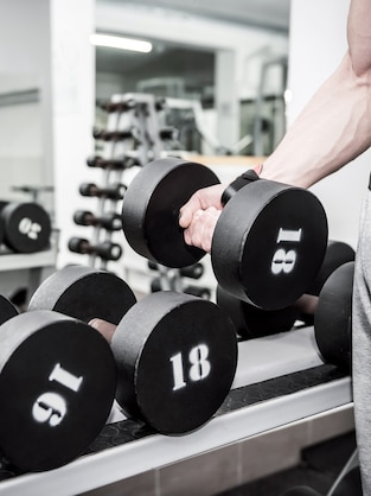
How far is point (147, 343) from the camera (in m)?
0.781
